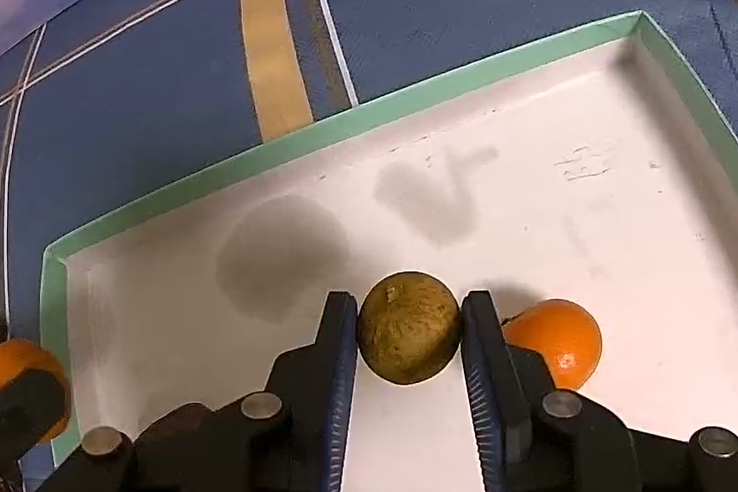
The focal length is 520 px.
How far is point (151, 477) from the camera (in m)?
0.06
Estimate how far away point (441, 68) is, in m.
0.22
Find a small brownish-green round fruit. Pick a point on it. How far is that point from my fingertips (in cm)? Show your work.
Where the fingertips would meet: pixel (406, 316), depth: about 12.9 cm
Small brownish-green round fruit: pixel (407, 319), depth: about 11.0 cm
Forward = object depth - fingertip depth = 11.0 - 12.9 = -1.9 cm
Right of the fingertips: about 0.0 cm
Down from the fingertips: about -0.5 cm
Straight-line distance = sqrt(forward^2 + right^2 + down^2) = sqrt((-1.9)^2 + 0.0^2 + (-0.5)^2) = 2.0 cm
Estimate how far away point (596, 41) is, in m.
0.20
